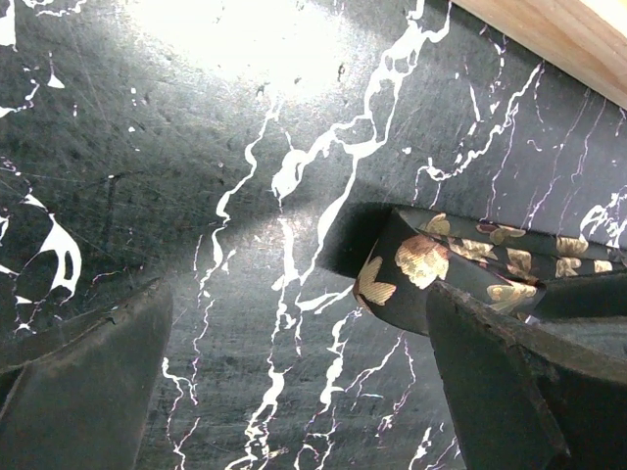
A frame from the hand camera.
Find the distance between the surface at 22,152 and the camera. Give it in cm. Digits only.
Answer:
12.9
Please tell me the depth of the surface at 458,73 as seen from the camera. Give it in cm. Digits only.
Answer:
18.9
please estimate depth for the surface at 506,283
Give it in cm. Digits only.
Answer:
17.5
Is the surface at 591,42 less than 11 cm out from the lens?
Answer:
Nope
